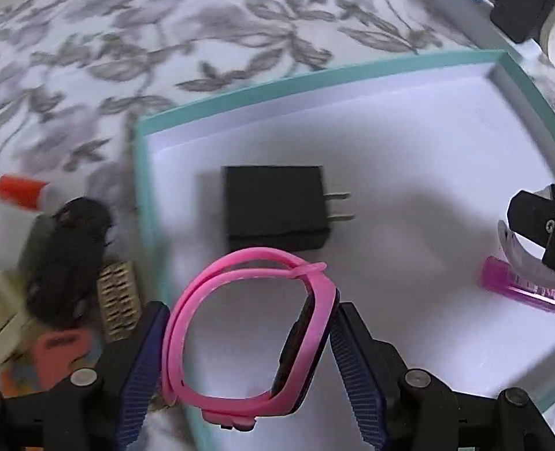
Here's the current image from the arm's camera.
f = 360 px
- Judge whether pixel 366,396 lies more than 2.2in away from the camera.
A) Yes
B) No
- A
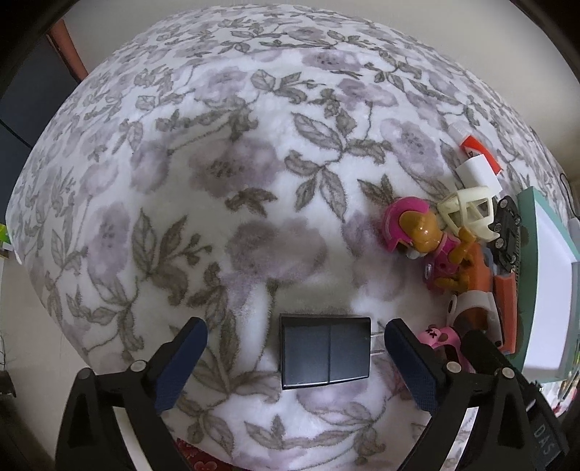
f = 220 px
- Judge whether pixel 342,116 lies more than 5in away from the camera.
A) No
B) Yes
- B
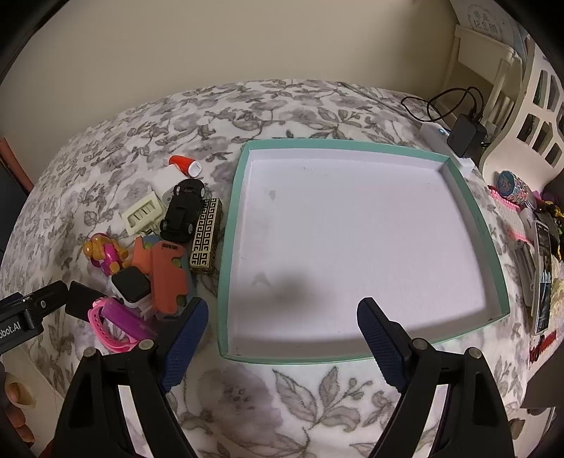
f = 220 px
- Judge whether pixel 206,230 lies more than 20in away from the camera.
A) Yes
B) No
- B
